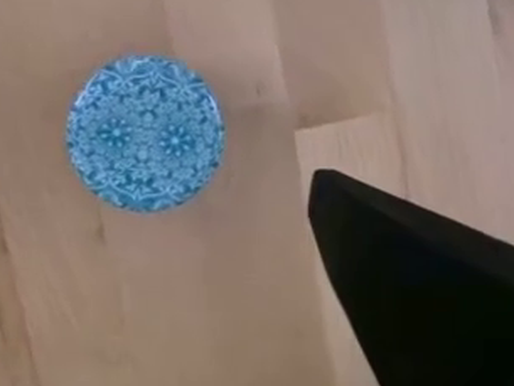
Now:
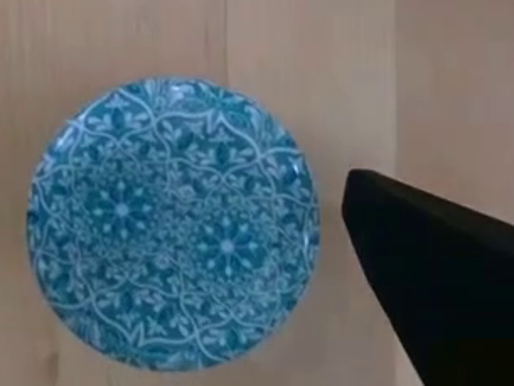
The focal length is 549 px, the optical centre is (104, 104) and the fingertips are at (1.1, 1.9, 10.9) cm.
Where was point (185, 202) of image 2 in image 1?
[148, 122]
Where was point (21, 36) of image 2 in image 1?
[41, 44]
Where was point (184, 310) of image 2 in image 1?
[159, 178]
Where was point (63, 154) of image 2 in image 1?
[79, 109]
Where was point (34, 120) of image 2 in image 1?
[59, 92]
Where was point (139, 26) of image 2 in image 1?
[111, 23]
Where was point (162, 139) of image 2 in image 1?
[129, 91]
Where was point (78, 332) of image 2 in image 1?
[106, 199]
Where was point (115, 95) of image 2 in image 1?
[100, 73]
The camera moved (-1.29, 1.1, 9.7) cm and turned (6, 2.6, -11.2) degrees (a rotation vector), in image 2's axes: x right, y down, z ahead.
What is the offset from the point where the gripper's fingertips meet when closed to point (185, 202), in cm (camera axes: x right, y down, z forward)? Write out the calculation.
In image 1: (148, 122)
Lens distortion: small
Corrected for the turn = (148, 122) rotated by (-6, -2.6, 11.2) degrees = (113, 185)
Shift in x = 113 - 185 = -72 px
Pixels from centre = 113 - 104 = 9 px
Depth = (focal length · move right - pixels from centre · move ahead) / shift = (549 · (-1.29) - 9 · 9.7) / (-72) = (-708.21 - 87.3) / (-72) = -795.51 / (-72) = 11.0 cm
Right of the camera = (x - centre x) · depth / focal length = (185 - 104) · 11.0 / 549 = 1.6 cm
Down from the camera = (y - centre y) · depth / focal length = (202 - 104) · 11.0 / 549 = 2.0 cm
From the fingertips = (right, down, depth) - fingertips = (1.6, 2.0, 11.0) - (1.1, 1.9, 10.9) = (0.5, 0.1, 0.1) cm
Would the fingertips close on that exact spot? yes
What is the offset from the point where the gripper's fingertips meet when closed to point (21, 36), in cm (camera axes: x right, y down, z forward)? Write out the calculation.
In image 1: (41, 44)
Lens distortion: small
Corrected for the turn = (41, 44) rotated by (-6, -2.6, 11.2) degrees = (24, 88)
Shift in y = 88 - 36 = 52 px
Pixels from centre = 88 - 104 = -16 px
Depth = (focal length · move down - pixels from centre · move ahead) / shift = (549 · 1.1 - (-16) · 9.7) / 52 = (603.9 - (-155.2)) / 52 = 759.1 / 52 = 14.6 cm
Right of the camera = (x - centre x) · depth / focal length = (21 - 104) · 14.6 / 549 = -2.2 cm
Down from the camera = (y - centre y) · depth / focal length = (36 - 104) · 14.6 / 549 = -1.8 cm
From the fingertips = (right, down, depth) - fingertips = (-2.2, -1.8, 14.6) - (1.1, 1.9, 10.9) = (-3.3, -3.7, 3.7) cm
Would the fingertips close on that exact spot? no
